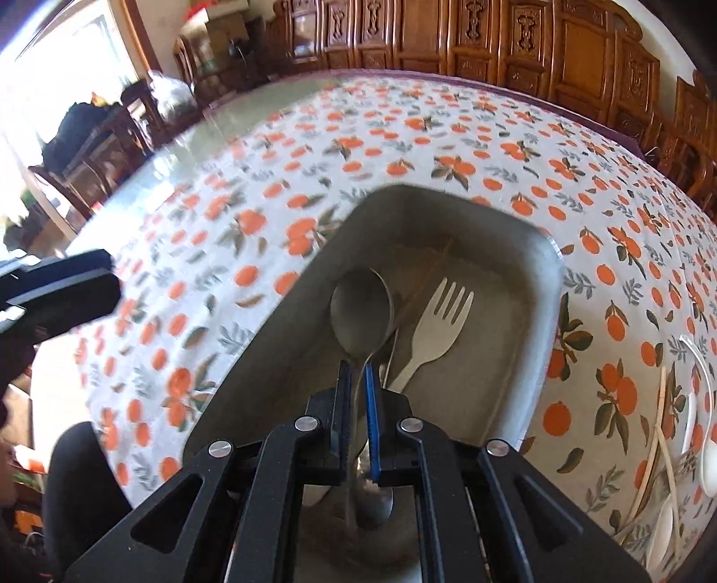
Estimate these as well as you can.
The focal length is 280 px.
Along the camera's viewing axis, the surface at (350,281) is 16 centimetres out.
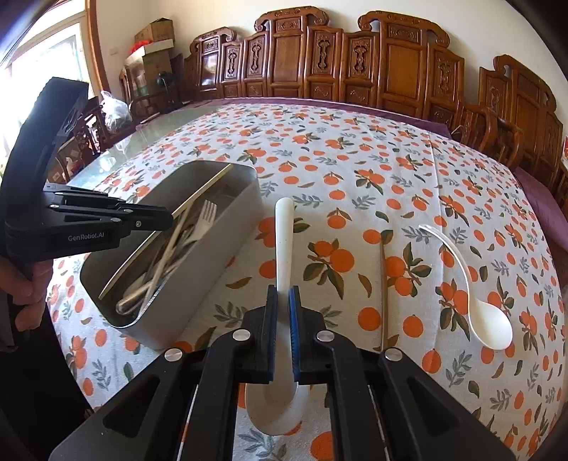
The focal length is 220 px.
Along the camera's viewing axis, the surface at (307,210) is 26 centimetres out.
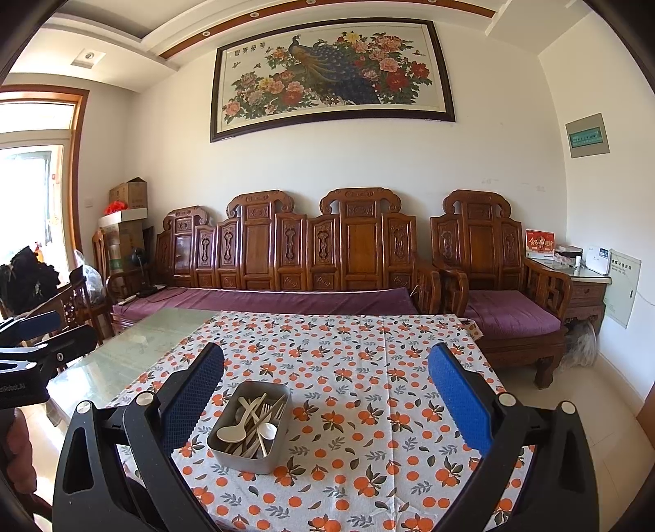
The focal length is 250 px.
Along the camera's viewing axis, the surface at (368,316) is 95 centimetres out.
